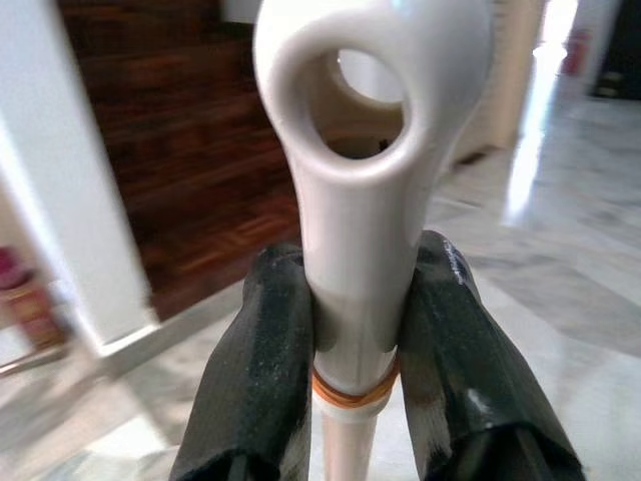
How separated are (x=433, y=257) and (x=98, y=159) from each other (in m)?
0.922

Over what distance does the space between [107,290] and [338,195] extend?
1.019 metres

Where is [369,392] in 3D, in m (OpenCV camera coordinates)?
(0.011, 0.037, 0.099)

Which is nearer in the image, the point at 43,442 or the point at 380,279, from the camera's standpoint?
the point at 380,279

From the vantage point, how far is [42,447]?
34.29 inches

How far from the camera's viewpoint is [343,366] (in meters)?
0.090

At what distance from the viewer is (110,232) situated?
903mm

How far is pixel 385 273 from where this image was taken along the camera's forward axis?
7.0cm

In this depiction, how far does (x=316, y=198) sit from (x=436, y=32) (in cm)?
2.9

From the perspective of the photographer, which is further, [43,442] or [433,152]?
[43,442]

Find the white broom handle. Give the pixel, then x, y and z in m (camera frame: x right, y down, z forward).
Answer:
(367, 199), at (0.006, -0.006, 0.061)

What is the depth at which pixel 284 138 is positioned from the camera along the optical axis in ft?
0.201

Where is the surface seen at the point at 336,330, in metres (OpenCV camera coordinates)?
(0.003, 0.018, 0.082)

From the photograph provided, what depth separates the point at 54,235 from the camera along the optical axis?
32.89 inches

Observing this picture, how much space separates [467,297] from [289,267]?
0.111ft

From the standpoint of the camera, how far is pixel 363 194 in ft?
0.197

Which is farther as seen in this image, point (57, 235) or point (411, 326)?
point (57, 235)

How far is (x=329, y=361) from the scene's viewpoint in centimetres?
9.1
